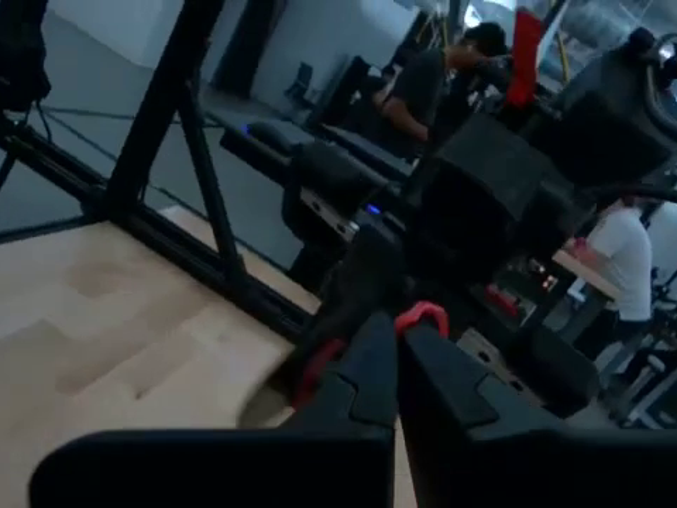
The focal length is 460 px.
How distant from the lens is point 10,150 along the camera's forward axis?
69.6 centimetres

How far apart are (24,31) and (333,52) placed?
458.8cm

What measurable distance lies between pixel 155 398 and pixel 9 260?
0.229 meters

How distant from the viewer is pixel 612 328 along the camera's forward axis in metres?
2.396

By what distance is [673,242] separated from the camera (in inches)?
168.50

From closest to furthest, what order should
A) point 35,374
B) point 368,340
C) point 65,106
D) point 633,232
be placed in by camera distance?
point 368,340
point 35,374
point 633,232
point 65,106

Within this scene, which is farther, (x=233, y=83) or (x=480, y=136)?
(x=233, y=83)

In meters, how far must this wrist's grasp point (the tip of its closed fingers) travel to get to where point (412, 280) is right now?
0.117

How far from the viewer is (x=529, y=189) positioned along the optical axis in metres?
0.188

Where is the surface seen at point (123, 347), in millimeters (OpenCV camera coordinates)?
(-223, 97, 478)

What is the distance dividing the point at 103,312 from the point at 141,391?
114 mm

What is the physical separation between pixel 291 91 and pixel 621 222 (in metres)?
3.713

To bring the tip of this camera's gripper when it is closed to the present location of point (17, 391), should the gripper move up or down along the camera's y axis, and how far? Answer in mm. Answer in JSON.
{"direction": "down", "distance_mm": 93}

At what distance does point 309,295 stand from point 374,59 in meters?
4.449

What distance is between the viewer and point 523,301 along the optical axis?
3.134 meters

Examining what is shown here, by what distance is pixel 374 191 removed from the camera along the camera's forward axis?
9.70 inches

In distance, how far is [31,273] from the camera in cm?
49.9

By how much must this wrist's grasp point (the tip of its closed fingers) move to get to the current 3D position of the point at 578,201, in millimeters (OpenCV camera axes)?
(88, -41, 81)

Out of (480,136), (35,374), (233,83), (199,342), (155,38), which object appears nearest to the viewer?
(480,136)

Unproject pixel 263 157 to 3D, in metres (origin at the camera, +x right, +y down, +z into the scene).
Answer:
(-0.168, -0.216, 1.029)

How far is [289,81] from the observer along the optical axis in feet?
16.547

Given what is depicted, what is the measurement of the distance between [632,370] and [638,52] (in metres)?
4.048

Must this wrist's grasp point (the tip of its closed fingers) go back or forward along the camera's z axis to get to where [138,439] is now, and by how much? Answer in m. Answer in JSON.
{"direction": "back", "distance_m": 0.073}

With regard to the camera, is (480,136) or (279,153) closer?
(480,136)

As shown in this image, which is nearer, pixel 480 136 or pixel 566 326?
pixel 480 136

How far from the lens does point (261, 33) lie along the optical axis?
5065 mm

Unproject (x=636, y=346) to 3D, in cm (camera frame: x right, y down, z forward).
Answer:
(234.5, 72.7, 348.2)
